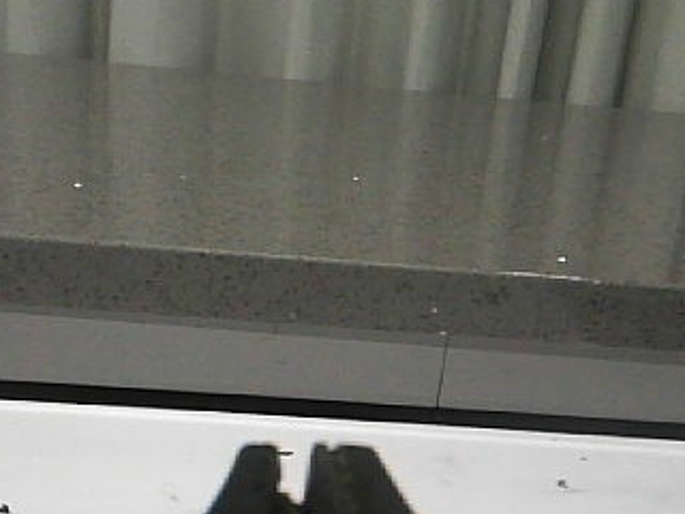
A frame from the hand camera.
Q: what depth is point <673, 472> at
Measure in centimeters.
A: 58 cm.
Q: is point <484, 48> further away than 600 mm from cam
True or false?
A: True.
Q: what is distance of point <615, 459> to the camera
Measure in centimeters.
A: 59 cm.
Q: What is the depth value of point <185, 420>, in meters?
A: 0.58 m.
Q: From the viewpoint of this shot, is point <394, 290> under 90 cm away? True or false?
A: True.
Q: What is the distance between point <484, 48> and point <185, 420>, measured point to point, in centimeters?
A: 74 cm.
